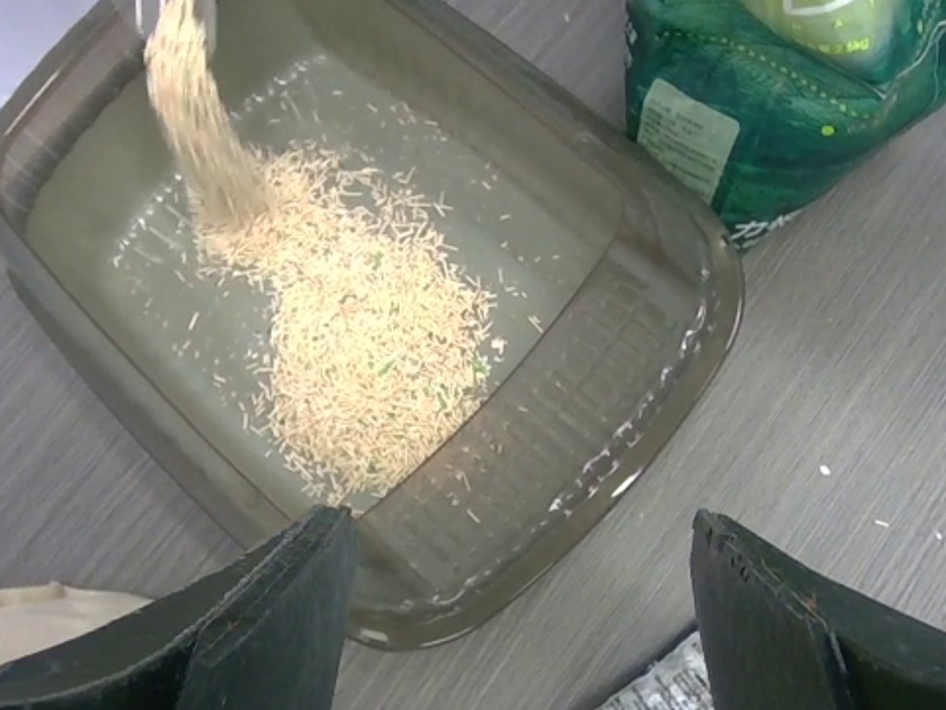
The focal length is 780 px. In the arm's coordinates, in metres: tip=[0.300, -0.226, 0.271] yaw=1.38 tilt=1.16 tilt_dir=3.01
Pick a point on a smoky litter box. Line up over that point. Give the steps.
Smoky litter box: pixel (608, 274)
Going straight down, the gripper lands at: (593, 603)
Gap right in the picture ≈ 0.015 m
Gap up in the picture ≈ 0.140 m
Picture right, in the arm's axes = (cos(yaw), sin(yaw)) = (cos(1.38), sin(1.38)) = (0.190, 0.982)
Picture up, in the arm's axes = (-sin(yaw), cos(yaw)) = (-0.982, 0.190)
Move = gap right × picture right + gap up × picture up = 0.015 × (0.190, 0.982) + 0.140 × (-0.982, 0.190) = (-0.135, 0.041) m
Goal = tip + move = (0.300, -0.226) + (-0.135, 0.041) = (0.165, -0.185) m
Length of the move = √((-0.135)² + 0.041²) = 0.141 m
Lined up before the move (within 0.02 m)? 0.141 ≥ 0.02, so no
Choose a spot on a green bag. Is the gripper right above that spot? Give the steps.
Green bag: pixel (775, 67)
Going straight down, the gripper lands at: (593, 603)
Gap right in the picture ≈ 0.085 m
Gap up in the picture ≈ 0.201 m
Picture right, in the arm's axes = (cos(yaw), sin(yaw)) = (cos(1.38), sin(1.38)) = (0.190, 0.982)
Picture up, in the arm's axes = (-sin(yaw), cos(yaw)) = (-0.982, 0.190)
Move = gap right × picture right + gap up × picture up = 0.085 × (0.190, 0.982) + 0.201 × (-0.982, 0.190) = (-0.181, 0.122) m
Goal = tip + move = (0.300, -0.226) + (-0.181, 0.122) = (0.119, -0.104) m
Length of the move = √((-0.181)² + 0.122²) = 0.218 m
Lined up (within 0.02 m)? 0.218 ≥ 0.02, so no
